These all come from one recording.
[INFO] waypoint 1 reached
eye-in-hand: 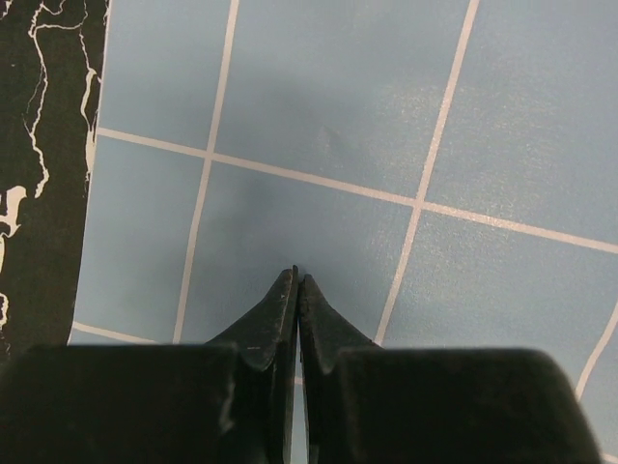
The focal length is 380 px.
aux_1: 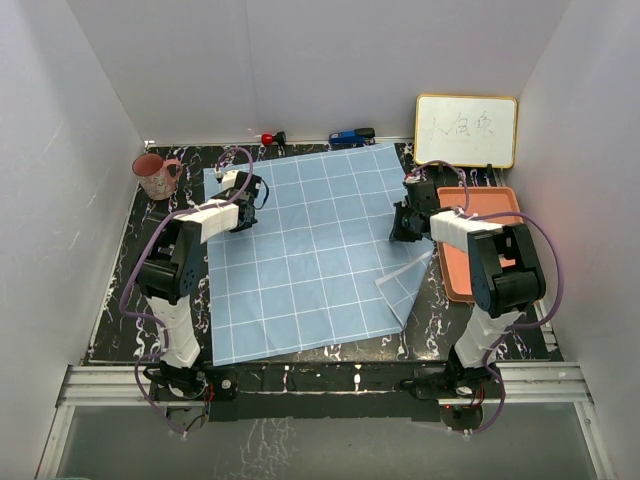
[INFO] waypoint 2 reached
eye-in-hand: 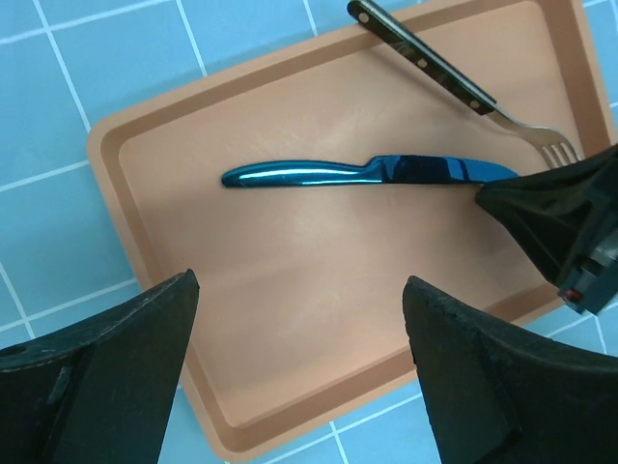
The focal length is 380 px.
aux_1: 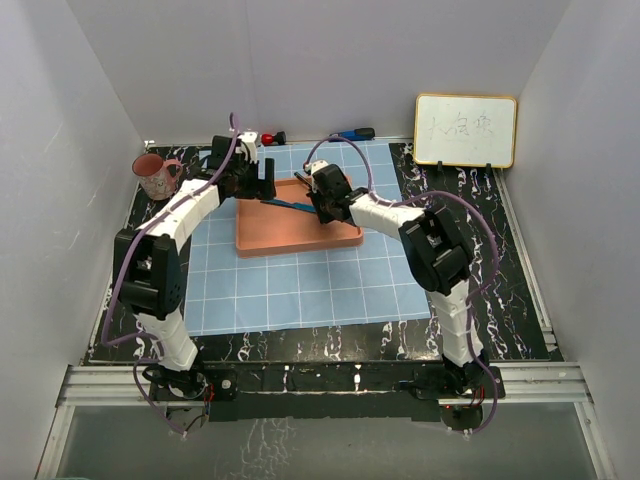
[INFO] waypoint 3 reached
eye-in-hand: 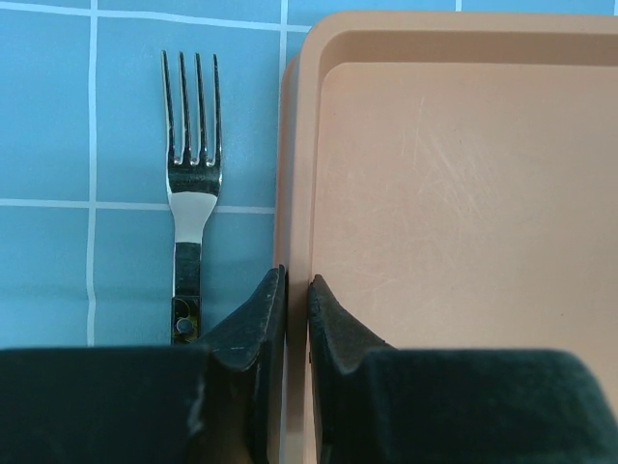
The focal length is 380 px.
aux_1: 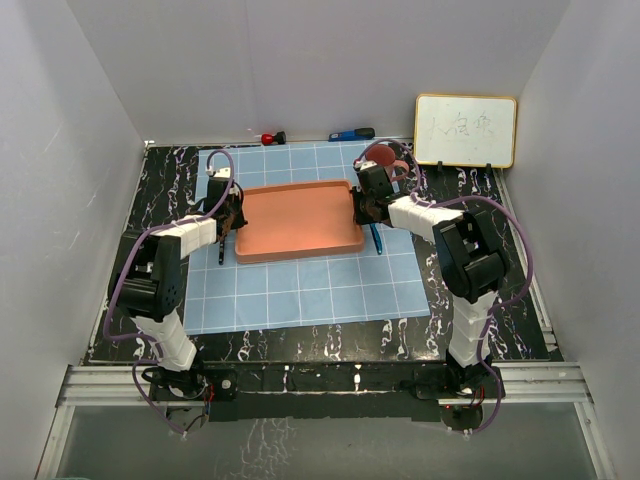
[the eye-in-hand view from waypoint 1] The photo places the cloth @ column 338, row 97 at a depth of 142mm.
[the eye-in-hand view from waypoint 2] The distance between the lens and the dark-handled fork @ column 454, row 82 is 238mm.
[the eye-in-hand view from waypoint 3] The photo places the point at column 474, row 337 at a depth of 168mm.
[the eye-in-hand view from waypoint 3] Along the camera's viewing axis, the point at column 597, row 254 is 173mm out.
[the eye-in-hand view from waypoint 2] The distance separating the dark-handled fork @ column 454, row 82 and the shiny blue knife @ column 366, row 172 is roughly 78mm.
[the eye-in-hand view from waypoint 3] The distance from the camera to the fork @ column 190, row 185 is 166mm.
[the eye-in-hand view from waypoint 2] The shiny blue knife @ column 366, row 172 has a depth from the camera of 252mm.
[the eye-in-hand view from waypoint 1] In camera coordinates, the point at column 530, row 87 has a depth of 137mm.
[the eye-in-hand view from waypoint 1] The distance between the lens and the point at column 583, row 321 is 150mm.
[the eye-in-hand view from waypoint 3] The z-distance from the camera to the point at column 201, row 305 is 168mm.
